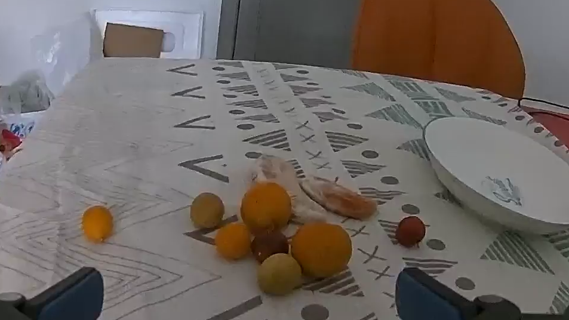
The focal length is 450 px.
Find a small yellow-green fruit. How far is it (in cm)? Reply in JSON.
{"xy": [280, 274], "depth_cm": 27.7}
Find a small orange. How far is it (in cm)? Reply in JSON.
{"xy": [267, 205], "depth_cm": 32.2}
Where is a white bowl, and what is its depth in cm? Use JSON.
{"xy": [500, 172], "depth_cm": 45.5}
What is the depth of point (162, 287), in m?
0.272
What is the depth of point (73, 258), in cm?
28.2
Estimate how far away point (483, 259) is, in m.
0.332
